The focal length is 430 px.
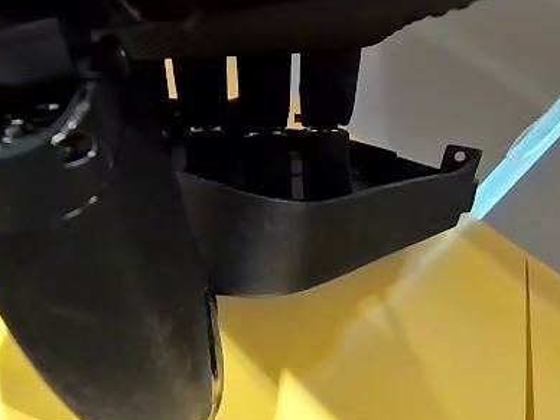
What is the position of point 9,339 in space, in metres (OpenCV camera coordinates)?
(-0.080, 0.039, 0.123)

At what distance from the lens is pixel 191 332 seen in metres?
0.072

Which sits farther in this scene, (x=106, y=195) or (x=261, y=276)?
(x=261, y=276)

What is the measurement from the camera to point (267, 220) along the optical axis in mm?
85

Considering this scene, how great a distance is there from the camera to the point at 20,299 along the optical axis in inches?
2.18

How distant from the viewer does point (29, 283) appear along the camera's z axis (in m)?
0.054

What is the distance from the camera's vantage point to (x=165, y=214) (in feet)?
0.200

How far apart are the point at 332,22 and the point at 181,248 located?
0.039m

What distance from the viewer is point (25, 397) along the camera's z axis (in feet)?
0.378

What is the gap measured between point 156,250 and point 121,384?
2.4cm

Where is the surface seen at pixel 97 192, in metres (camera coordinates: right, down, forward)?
(-0.022, -0.002, 0.051)

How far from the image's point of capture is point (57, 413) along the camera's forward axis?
0.118 metres

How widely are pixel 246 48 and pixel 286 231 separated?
0.038 meters

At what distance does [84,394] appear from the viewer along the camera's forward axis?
0.069 m

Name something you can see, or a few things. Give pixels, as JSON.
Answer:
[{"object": "yellow shelf", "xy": [390, 390]}]

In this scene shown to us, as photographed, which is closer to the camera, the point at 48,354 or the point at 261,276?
the point at 48,354
